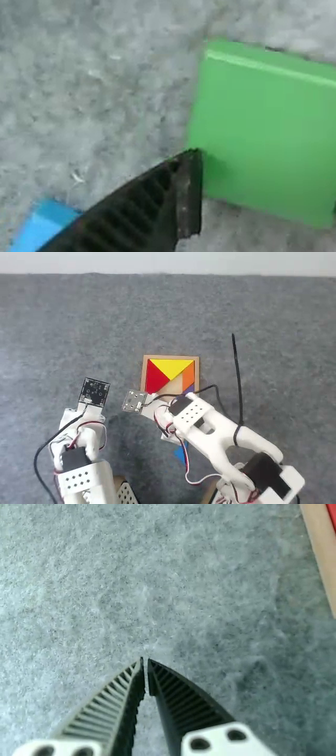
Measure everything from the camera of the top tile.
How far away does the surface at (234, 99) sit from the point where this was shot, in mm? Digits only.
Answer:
121
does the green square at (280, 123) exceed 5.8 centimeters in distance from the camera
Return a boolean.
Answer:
True
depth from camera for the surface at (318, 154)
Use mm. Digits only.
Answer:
125
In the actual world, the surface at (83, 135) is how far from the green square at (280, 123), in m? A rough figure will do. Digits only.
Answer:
0.05
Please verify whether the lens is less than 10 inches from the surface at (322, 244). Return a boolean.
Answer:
True
